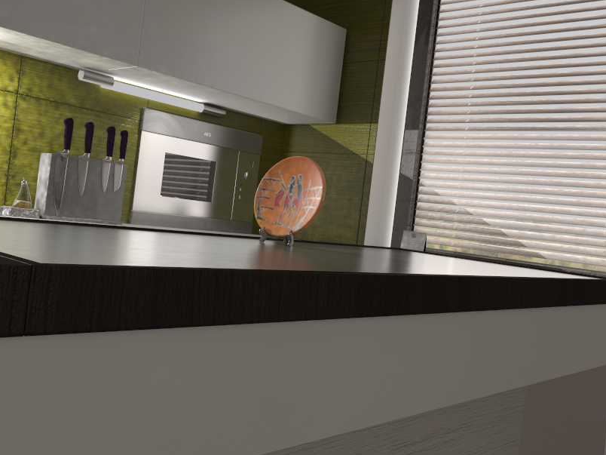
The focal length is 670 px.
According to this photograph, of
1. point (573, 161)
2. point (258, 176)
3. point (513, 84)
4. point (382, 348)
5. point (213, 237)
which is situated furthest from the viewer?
point (573, 161)

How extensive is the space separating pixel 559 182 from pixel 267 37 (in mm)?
1275

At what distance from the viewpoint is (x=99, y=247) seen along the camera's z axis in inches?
31.3

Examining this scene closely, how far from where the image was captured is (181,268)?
612 millimetres

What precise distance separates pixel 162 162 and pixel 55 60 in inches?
23.5

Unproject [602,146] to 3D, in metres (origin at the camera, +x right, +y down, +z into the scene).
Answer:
(1.10, -0.30, 2.45)

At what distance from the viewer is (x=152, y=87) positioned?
2644mm

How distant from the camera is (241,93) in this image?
8.52ft

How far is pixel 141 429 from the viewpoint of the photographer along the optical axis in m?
0.59

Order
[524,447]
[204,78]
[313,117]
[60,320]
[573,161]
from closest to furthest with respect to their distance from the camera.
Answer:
[60,320] < [524,447] < [204,78] < [313,117] < [573,161]

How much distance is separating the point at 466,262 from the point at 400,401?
81 cm

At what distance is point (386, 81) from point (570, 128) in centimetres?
80

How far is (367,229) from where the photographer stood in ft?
9.55

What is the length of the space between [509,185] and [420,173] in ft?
30.5

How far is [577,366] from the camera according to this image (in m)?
1.39

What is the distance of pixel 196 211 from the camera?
2897mm

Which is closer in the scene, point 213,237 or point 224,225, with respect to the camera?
point 213,237

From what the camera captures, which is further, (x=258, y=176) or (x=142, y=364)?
(x=258, y=176)

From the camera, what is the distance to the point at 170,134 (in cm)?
275

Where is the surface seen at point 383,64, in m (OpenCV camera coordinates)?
(0.35, -0.71, 2.89)

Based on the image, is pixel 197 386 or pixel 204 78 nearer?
pixel 197 386

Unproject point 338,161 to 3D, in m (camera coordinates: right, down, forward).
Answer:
(0.16, -0.30, 3.03)

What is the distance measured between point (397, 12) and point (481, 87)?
0.50m
